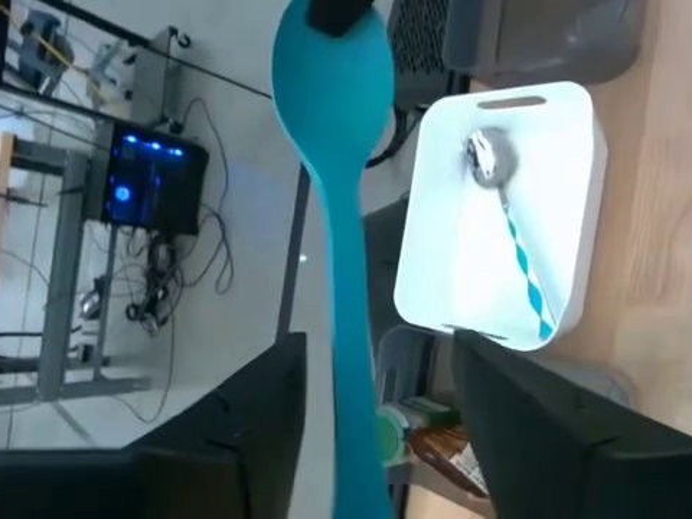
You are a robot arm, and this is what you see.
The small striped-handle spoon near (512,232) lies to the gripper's right.
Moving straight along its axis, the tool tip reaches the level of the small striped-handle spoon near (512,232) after 29 centimeters.
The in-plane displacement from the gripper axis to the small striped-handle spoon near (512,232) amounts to 14 centimeters to the right and 6 centimeters down.
